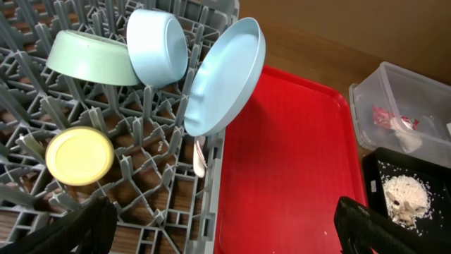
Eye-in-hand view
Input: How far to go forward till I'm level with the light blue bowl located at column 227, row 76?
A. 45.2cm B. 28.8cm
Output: B
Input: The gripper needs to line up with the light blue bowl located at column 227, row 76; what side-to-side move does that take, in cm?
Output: 0.3cm to the right.
